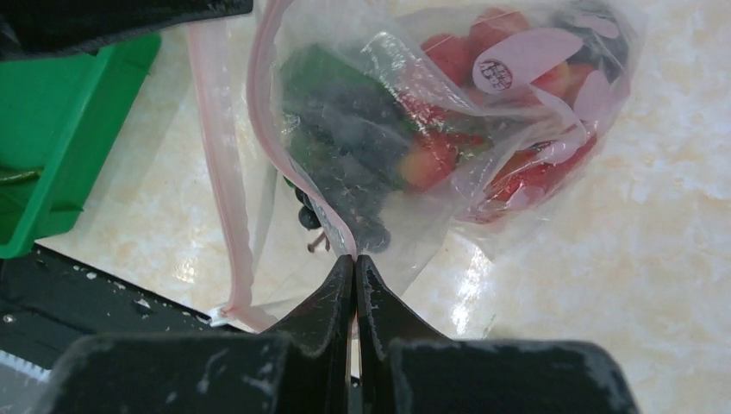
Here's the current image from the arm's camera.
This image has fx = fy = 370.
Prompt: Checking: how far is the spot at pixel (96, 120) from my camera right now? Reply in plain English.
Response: Maybe 322 mm.

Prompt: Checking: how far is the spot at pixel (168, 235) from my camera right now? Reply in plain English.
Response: Maybe 362 mm.

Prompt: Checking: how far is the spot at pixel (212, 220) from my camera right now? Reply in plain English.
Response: Maybe 356 mm.

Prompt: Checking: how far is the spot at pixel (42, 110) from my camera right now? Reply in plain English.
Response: Maybe 368 mm.

